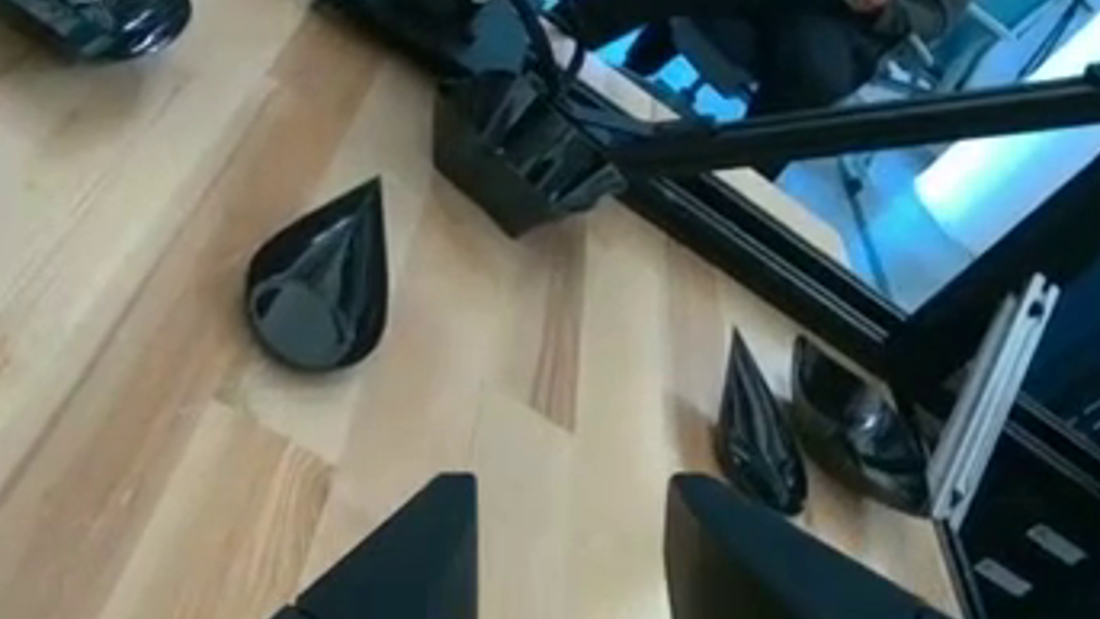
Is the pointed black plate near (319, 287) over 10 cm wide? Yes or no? no
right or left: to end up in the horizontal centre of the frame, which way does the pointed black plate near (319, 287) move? right
